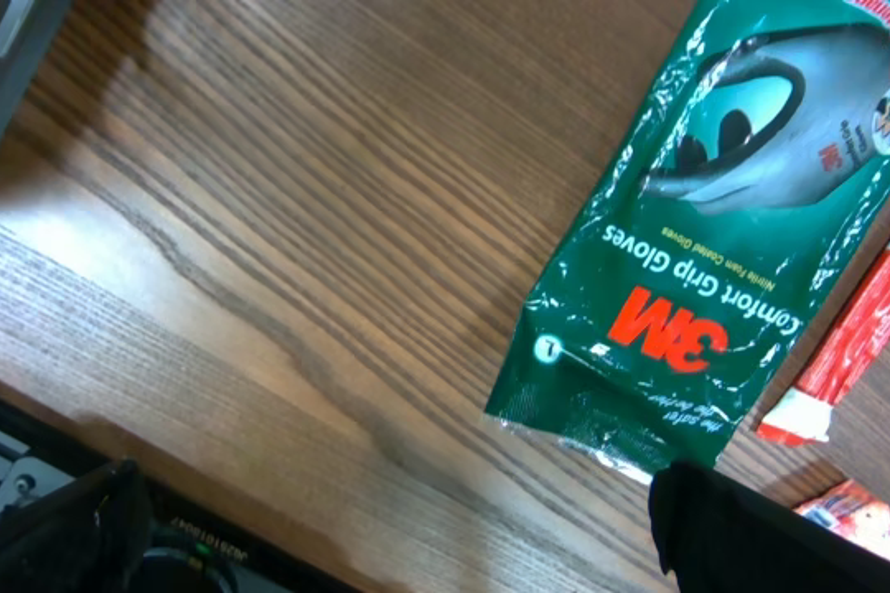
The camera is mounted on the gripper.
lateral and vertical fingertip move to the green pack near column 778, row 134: Right by 6.5 in and up by 1.3 in.
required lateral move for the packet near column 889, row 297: Right.
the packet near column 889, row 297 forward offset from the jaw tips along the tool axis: 6.8 in.
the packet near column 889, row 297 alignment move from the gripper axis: Right by 9.7 in and down by 1.8 in.
